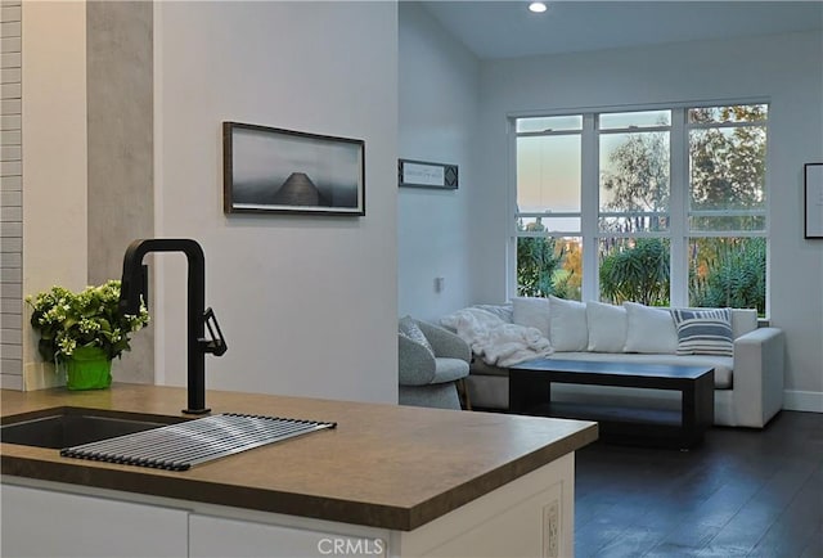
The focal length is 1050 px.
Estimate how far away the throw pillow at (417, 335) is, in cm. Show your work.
Edge pixels: (399, 320), (435, 356)
Actual span ≈ 34.5 cm
Span in the image = √((435 − 399)² + (356 − 320)²) = 51 px
Distance from the camera = focal length × actual span ÷ span in the image = 1050 × 34.5 ÷ 51 = 710.3 cm
